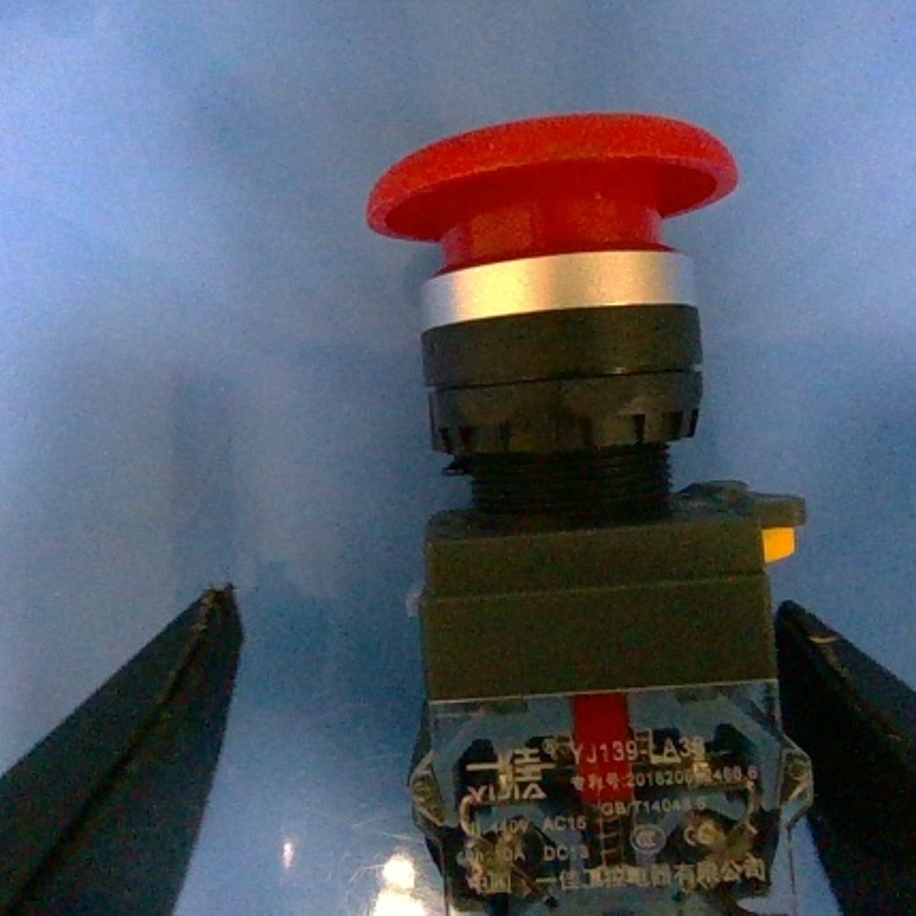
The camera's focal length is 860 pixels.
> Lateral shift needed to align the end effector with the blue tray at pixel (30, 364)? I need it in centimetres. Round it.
left: 6
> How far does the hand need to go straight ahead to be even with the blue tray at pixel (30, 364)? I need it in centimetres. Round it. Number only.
3
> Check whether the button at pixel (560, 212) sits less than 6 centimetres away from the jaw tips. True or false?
true
